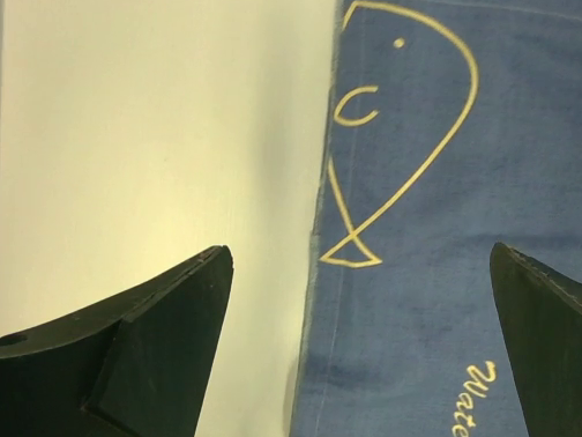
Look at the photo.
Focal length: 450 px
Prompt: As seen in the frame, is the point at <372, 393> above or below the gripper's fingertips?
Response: below

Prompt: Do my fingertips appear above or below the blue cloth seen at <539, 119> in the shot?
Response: below

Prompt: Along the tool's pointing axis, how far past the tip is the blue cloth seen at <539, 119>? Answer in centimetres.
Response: ~19.2cm

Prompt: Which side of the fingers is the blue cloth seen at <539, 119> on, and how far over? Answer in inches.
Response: 5.5in to the right

